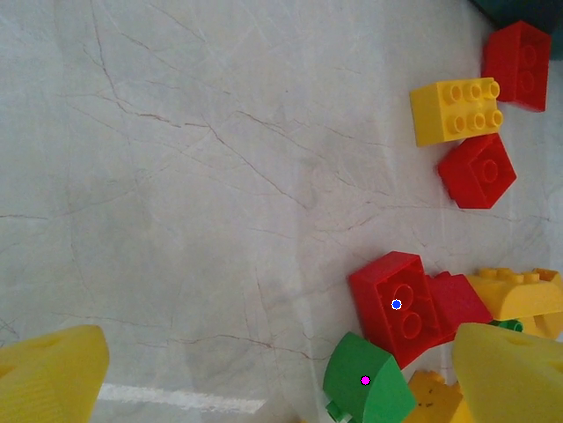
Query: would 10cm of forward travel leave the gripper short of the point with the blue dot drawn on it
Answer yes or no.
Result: no
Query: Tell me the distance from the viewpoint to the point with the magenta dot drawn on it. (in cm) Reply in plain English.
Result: 15.3cm.
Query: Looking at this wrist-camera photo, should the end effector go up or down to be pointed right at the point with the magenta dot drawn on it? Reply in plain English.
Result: Shift down.
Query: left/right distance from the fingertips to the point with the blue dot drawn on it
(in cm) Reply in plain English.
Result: Roughly 5.8cm to the right for the point with the blue dot drawn on it.
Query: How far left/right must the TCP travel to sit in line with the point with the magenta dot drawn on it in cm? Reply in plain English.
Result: Looks like 3.9cm to the right.
